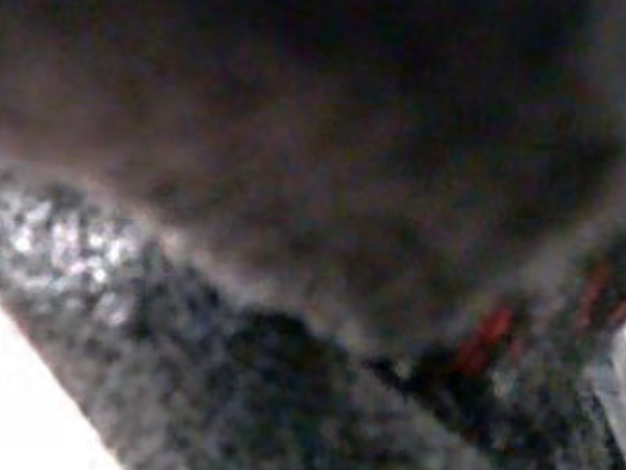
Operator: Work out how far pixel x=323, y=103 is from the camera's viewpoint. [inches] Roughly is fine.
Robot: Depth: 2 in.
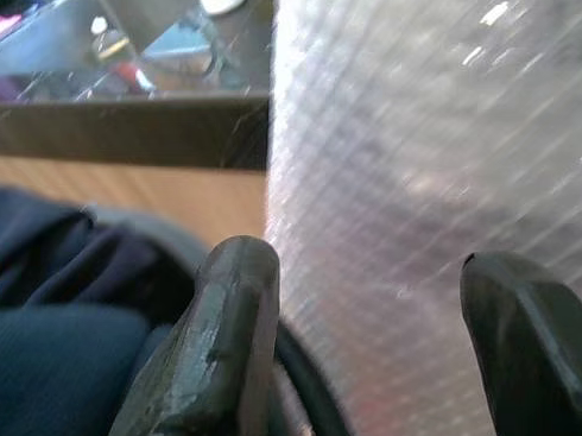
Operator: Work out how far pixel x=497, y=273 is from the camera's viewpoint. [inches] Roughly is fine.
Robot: Depth: 3 in.
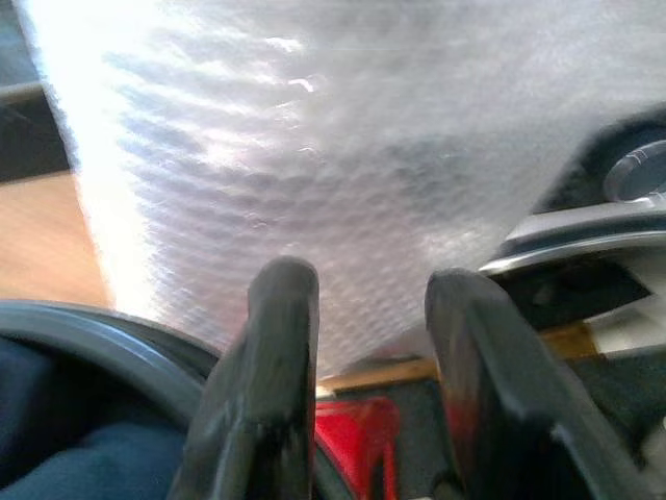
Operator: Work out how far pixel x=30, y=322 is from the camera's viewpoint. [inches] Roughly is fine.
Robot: Depth: 6 in.
